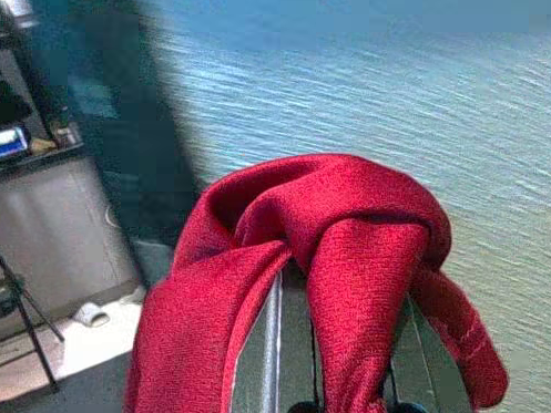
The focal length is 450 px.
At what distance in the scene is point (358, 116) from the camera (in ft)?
0.676

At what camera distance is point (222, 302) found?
0.093 metres

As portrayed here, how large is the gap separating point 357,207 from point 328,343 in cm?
2.4

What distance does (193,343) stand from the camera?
0.316 ft

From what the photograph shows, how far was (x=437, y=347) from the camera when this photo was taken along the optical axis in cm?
7.2

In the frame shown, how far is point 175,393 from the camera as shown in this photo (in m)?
0.098

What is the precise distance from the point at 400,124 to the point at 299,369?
0.549 ft

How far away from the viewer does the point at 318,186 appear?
0.286ft

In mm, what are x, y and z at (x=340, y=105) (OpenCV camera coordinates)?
(30, -46, 202)

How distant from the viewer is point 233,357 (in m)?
0.081

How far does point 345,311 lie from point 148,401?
0.062 m

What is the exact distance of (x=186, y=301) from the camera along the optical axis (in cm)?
10.5

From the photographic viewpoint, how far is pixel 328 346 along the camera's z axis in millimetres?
70

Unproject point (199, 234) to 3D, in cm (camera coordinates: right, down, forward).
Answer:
(-2.0, 0.7, 11.5)

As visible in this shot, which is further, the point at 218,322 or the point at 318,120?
the point at 318,120

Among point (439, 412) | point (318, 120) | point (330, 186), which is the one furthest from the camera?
point (318, 120)

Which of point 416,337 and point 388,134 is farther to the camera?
point 388,134

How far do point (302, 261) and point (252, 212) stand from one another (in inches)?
0.80

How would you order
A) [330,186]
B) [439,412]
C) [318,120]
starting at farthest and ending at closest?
[318,120] > [330,186] > [439,412]

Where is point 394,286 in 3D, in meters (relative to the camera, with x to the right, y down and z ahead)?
(0.020, 0.013, 0.073)

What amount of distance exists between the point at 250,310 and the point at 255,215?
0.023m

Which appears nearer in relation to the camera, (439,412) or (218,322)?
(439,412)
